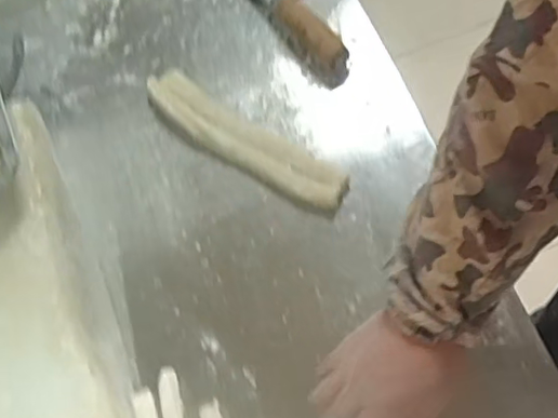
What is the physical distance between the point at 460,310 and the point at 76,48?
0.509 m

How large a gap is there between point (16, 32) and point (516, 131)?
570 mm

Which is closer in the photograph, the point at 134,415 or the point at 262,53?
the point at 134,415

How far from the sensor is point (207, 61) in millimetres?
715

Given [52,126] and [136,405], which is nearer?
[136,405]

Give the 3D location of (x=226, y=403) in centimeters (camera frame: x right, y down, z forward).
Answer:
(-4.5, 16.9, 55.5)

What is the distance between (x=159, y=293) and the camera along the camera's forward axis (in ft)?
2.011

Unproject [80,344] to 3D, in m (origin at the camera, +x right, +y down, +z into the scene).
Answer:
(-0.162, 0.113, 0.549)

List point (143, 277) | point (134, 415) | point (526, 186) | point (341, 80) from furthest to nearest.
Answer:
point (341, 80), point (143, 277), point (134, 415), point (526, 186)

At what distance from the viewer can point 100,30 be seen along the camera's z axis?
2.396ft

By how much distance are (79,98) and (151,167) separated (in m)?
0.112

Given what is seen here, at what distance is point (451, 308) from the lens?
44.2 cm

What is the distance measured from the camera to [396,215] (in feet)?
1.993

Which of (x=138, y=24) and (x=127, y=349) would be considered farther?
(x=138, y=24)

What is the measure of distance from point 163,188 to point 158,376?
19.0 cm

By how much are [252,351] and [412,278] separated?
190 mm

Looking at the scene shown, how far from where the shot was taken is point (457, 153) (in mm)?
412

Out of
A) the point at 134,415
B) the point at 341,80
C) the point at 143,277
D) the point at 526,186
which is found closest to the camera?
the point at 526,186

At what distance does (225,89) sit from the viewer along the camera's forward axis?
0.699 m

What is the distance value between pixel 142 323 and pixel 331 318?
17.1 cm

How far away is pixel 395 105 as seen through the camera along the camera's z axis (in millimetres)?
665

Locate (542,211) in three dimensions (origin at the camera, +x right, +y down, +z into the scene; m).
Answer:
(0.169, 0.001, 0.400)

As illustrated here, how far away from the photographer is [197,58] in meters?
0.716
